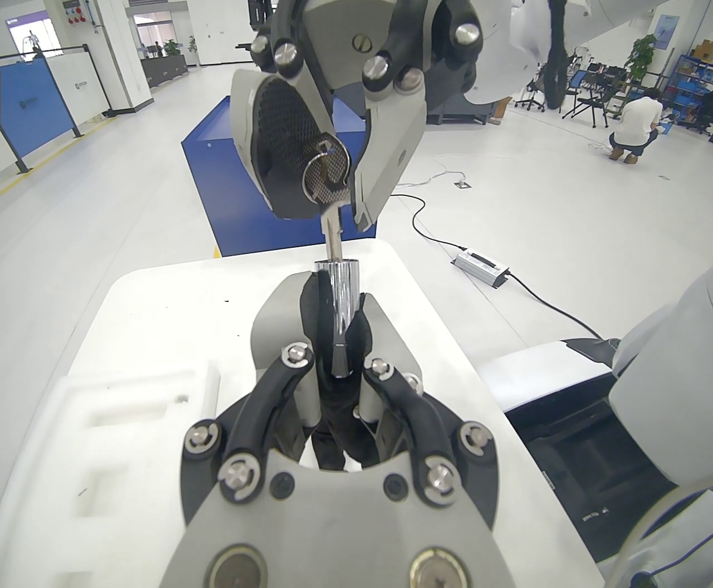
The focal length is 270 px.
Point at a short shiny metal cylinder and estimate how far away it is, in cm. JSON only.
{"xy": [342, 272], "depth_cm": 10.8}
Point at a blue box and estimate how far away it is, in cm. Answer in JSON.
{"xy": [243, 225], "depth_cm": 62.1}
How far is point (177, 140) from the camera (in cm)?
331.0
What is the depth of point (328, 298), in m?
0.109
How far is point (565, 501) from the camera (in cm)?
52.8
